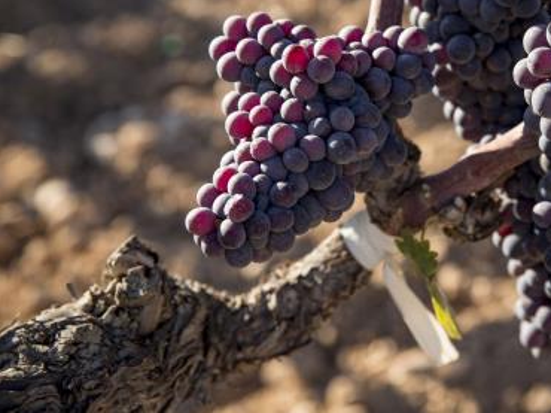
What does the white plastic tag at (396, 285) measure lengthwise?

10.0 centimetres.

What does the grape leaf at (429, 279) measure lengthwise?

6.2 centimetres.

